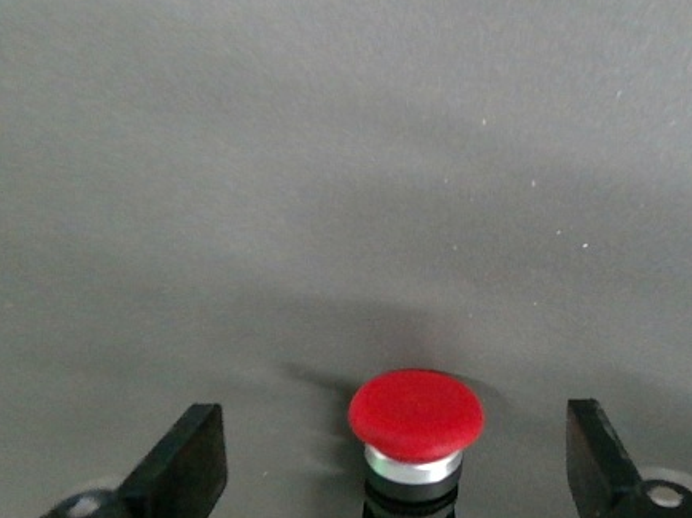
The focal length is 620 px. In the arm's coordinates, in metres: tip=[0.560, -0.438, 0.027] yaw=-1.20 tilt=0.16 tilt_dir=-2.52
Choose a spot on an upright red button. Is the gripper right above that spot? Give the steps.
Upright red button: pixel (415, 413)
Where the gripper would land: (398, 431)
Gap right in the image ≈ 0.005 m
Gap up in the image ≈ 0.001 m
Image right, in the arm's axes = (cos(yaw), sin(yaw)) = (cos(-1.20), sin(-1.20)) = (0.362, -0.932)
Image up, in the arm's axes = (-sin(yaw), cos(yaw)) = (0.932, 0.362)
Move = gap right * image right + gap up * image up = 0.005 * (0.362, -0.932) + 0.001 * (0.932, 0.362) = (0.003, -0.004) m
Target = tip + move = (0.560, -0.438) + (0.003, -0.004) = (0.563, -0.442) m
Length of the move = sqrt(0.003^2 + (-0.004)^2) = 0.005 m
Lined up (within 0.02 m)? 0.005 < 0.02, so yes
